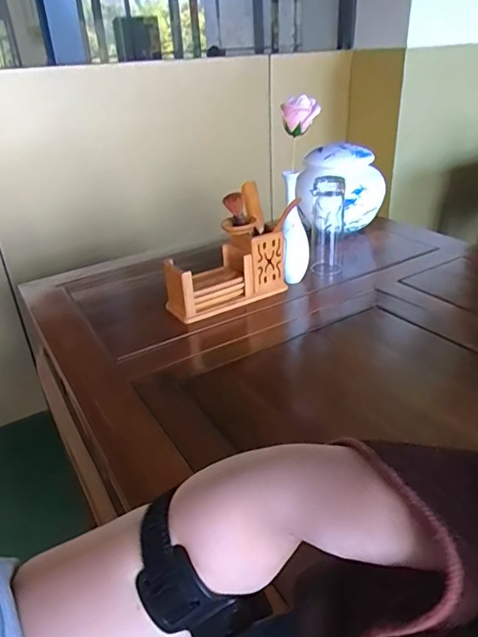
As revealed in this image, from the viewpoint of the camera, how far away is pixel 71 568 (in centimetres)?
27.8

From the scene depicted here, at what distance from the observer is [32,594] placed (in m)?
0.282

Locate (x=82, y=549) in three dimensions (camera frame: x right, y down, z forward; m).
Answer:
(-0.093, 0.137, 0.280)

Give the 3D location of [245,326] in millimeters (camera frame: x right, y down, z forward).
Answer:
(11, 13, 753)

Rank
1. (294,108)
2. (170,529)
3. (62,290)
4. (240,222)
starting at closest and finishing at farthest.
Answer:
(170,529) < (294,108) < (240,222) < (62,290)

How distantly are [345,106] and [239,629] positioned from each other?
2.158 m

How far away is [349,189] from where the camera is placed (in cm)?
93.9

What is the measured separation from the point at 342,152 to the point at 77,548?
0.861m

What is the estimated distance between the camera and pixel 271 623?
0.236m

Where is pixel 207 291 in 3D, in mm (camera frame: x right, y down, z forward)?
(-50, -43, 741)

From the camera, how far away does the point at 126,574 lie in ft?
0.845

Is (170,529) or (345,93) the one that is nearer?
(170,529)

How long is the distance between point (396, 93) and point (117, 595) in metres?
2.233

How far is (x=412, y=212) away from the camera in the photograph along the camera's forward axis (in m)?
2.191

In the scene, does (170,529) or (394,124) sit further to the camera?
(394,124)

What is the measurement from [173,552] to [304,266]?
0.640 metres

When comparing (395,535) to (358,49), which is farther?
(358,49)

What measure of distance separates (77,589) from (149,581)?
5.6 cm

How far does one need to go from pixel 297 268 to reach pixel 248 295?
0.362 ft

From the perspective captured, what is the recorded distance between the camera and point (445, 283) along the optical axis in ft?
2.742

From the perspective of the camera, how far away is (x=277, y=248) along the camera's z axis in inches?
30.25

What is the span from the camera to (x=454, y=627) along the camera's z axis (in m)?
0.172

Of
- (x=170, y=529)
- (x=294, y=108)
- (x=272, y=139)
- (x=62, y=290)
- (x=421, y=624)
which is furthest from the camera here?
(x=272, y=139)
